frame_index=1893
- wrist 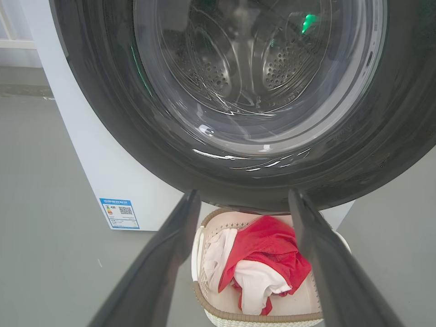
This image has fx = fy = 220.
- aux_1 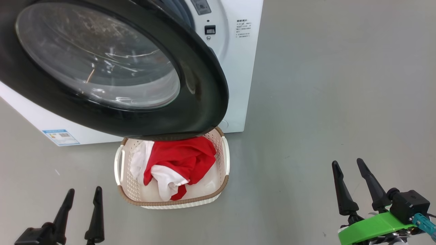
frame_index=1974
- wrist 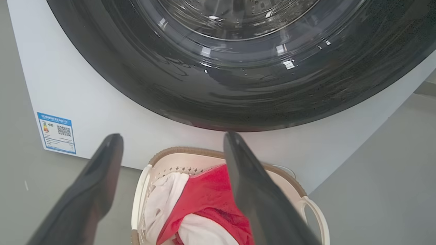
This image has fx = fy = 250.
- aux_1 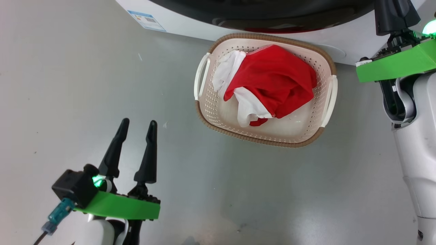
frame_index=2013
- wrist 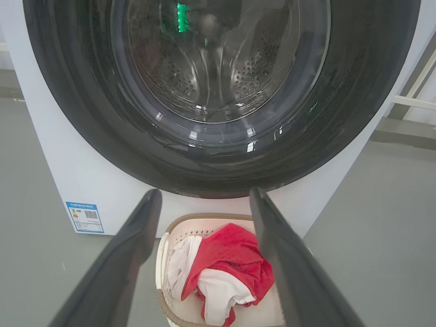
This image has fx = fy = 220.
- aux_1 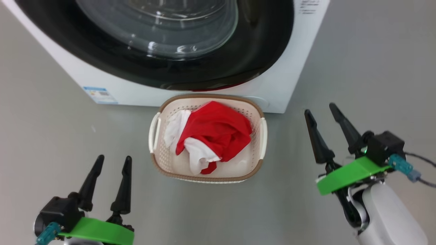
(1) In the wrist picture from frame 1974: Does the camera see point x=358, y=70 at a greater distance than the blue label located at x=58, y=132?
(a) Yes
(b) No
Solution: b
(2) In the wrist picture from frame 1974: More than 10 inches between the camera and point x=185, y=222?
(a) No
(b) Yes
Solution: b
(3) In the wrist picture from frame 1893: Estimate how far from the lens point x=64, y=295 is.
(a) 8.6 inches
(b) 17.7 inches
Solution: b
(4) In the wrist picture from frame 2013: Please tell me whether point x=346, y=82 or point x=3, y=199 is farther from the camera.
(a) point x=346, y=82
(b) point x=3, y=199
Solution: b
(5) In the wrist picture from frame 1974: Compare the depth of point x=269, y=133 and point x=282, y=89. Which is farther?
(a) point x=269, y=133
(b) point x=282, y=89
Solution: a
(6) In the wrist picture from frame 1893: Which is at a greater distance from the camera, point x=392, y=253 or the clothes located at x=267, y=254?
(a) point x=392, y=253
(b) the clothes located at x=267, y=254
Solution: a
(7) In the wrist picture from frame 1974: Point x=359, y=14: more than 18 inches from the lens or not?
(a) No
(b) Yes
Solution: a
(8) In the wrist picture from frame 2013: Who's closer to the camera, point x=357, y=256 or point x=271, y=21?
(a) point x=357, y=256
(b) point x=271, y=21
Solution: b
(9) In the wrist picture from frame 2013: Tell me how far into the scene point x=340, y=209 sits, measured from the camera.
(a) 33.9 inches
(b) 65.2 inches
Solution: a
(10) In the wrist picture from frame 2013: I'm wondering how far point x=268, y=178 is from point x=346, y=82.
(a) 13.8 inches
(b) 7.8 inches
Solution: b
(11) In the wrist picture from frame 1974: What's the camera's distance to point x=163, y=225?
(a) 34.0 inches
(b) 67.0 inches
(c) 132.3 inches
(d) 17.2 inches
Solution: d
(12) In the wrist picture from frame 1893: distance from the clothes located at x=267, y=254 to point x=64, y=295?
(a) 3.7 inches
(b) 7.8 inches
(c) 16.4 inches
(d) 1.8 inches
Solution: c
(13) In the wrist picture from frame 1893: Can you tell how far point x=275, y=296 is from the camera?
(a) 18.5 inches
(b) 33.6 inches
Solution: a
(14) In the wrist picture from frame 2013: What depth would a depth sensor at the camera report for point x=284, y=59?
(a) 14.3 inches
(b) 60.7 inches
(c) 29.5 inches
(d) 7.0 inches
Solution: a
